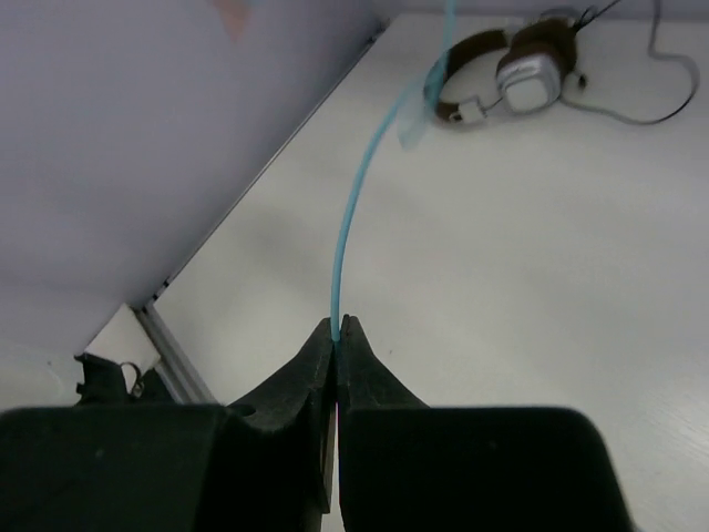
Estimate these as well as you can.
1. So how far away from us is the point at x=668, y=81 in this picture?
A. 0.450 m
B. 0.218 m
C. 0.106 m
A
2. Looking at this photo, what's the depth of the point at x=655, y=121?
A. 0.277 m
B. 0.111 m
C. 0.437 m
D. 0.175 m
C
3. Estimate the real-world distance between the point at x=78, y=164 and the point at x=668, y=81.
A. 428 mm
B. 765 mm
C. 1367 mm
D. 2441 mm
B
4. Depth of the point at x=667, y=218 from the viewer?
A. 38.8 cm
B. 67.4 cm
A
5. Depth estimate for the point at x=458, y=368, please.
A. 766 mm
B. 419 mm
B
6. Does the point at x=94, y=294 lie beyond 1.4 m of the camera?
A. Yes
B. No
B
